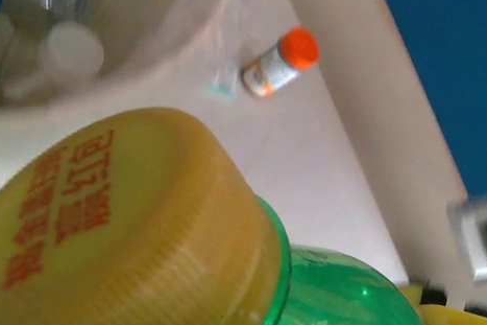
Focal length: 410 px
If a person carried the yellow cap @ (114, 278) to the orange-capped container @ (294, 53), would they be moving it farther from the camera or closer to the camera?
farther
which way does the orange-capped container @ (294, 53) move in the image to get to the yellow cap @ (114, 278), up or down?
down
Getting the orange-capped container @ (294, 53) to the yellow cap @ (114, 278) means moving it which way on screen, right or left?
left
